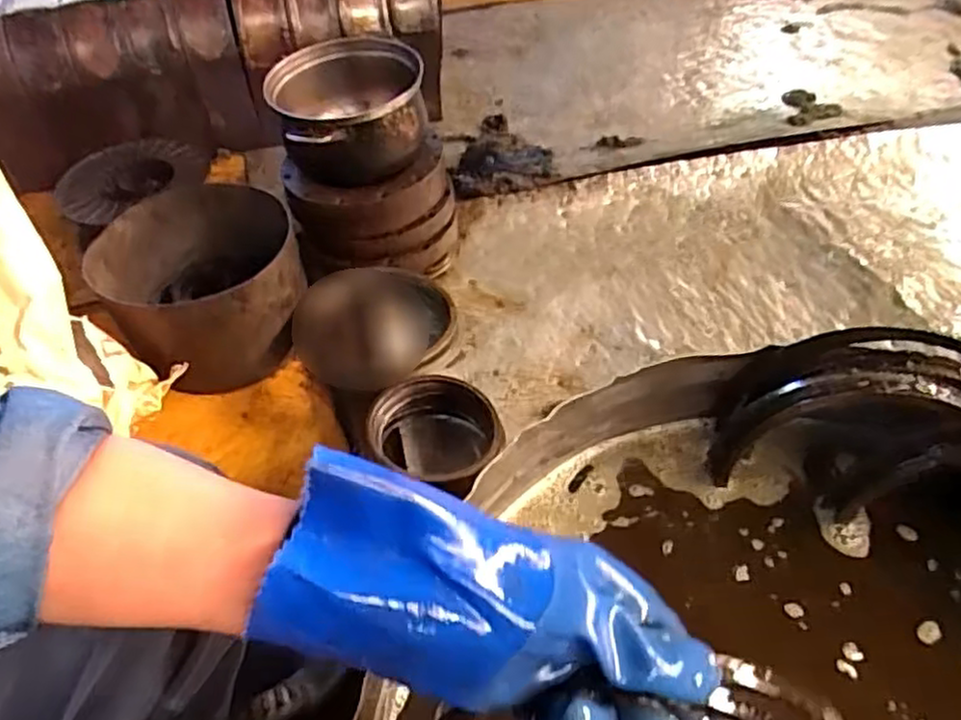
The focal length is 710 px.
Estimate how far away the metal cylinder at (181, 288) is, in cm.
97.6
